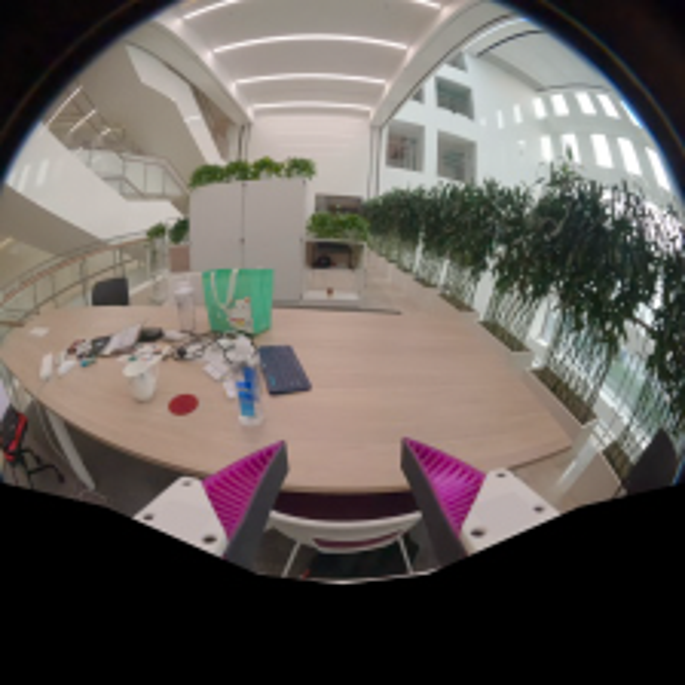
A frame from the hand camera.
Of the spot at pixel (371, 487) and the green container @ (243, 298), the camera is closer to the spot at pixel (371, 487).
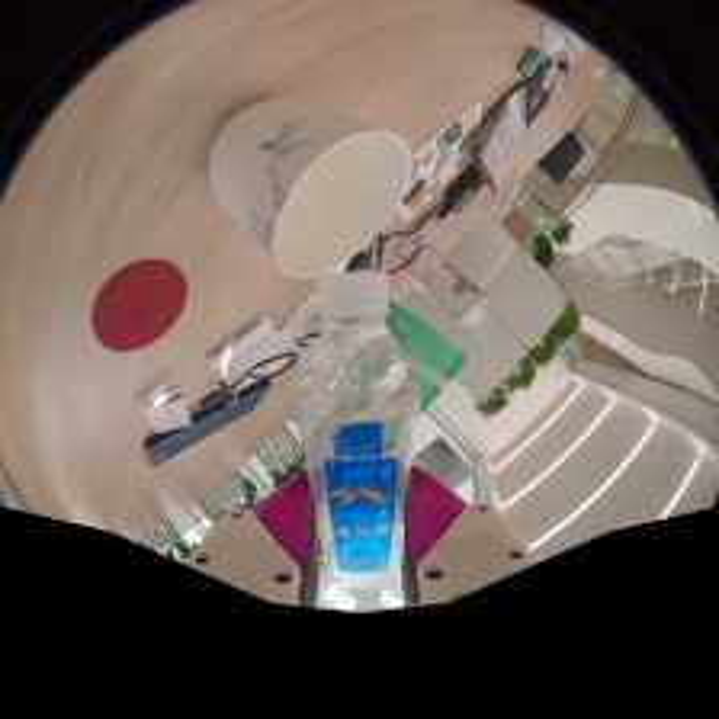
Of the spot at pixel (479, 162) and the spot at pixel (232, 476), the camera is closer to the spot at pixel (479, 162).
